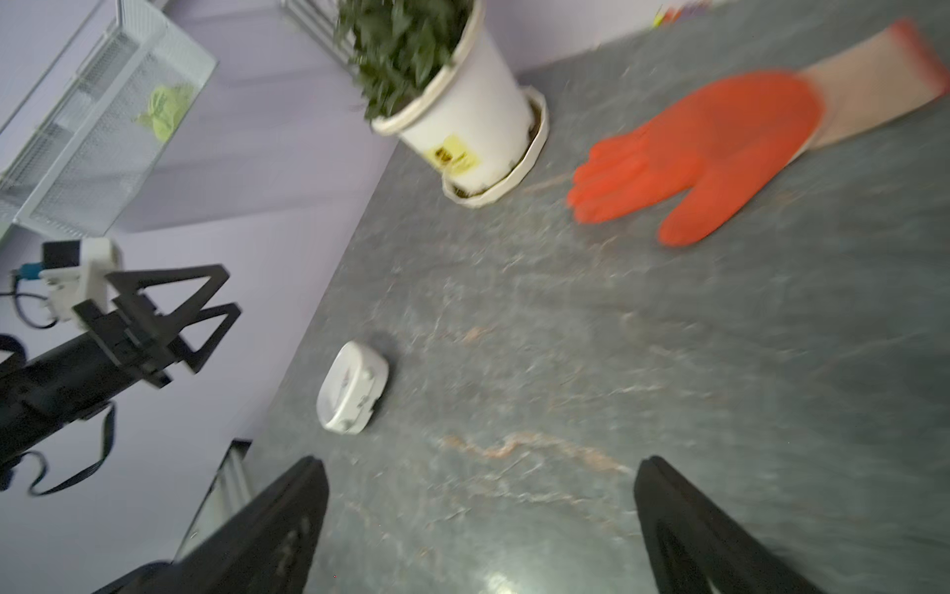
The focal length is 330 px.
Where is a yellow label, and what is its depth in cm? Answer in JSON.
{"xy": [450, 155], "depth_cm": 38.0}
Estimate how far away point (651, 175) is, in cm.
27.3
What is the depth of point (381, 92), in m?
0.336
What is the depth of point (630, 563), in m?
0.202
